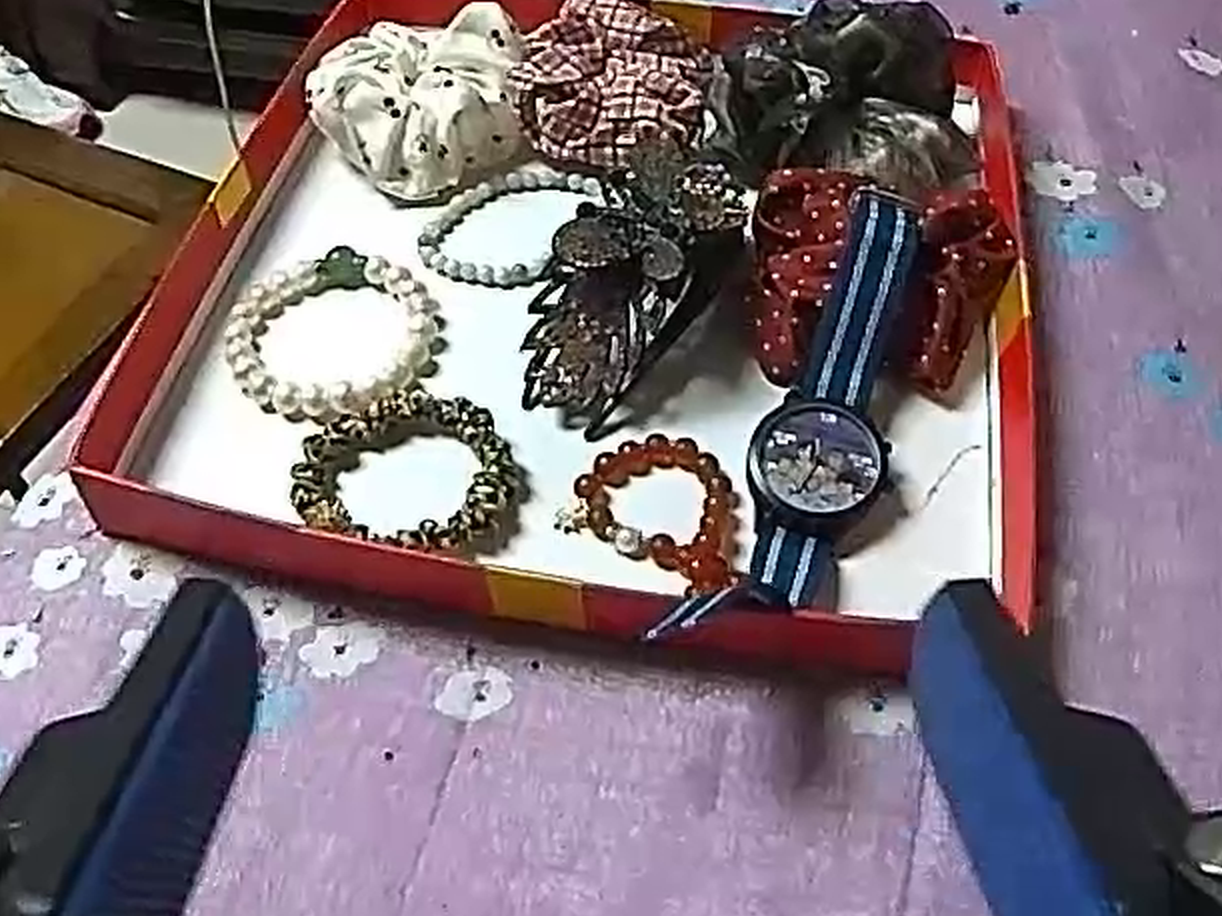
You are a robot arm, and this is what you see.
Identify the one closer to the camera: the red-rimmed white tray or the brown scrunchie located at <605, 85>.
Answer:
The red-rimmed white tray.
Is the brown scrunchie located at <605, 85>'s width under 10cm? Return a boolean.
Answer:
True
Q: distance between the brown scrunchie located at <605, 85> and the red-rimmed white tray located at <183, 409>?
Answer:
Roughly 18.6cm.
